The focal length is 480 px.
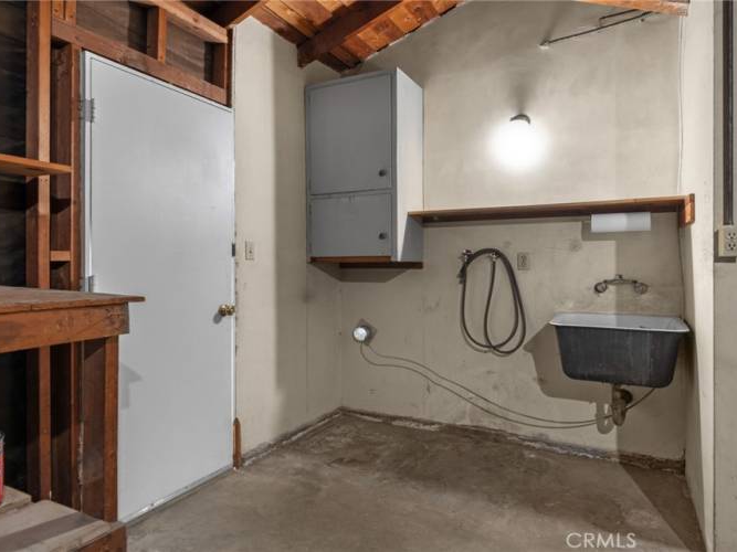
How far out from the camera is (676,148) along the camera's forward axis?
8.92 feet

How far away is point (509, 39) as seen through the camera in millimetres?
3172

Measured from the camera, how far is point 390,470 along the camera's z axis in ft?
8.97

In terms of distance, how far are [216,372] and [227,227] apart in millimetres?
782

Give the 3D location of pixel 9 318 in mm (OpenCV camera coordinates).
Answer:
(-914, 108, 1247)

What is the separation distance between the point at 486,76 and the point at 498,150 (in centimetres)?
51

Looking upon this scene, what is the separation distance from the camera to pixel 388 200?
10.0ft

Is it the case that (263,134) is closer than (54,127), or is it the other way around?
(54,127)

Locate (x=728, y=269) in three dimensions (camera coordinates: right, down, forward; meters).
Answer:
(1.28, -0.02, 1.69)

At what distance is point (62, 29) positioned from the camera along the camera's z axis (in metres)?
1.88

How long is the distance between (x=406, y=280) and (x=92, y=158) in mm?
2155

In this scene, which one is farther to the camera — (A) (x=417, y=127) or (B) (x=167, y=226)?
(A) (x=417, y=127)

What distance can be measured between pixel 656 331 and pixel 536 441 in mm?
1136

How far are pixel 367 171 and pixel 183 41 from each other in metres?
1.24

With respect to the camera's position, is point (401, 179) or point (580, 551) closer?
point (580, 551)

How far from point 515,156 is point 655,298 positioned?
47.8 inches

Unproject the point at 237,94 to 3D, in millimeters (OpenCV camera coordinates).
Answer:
(-749, -1036, 2767)

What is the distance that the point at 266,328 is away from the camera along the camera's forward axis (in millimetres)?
3019

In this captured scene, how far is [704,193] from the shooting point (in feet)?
6.36

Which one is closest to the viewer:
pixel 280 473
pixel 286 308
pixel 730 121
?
pixel 730 121

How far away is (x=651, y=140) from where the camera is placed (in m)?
2.78

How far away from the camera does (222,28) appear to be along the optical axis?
2.62m

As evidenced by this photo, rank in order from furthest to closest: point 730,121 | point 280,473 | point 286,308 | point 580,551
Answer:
point 286,308 → point 280,473 → point 580,551 → point 730,121
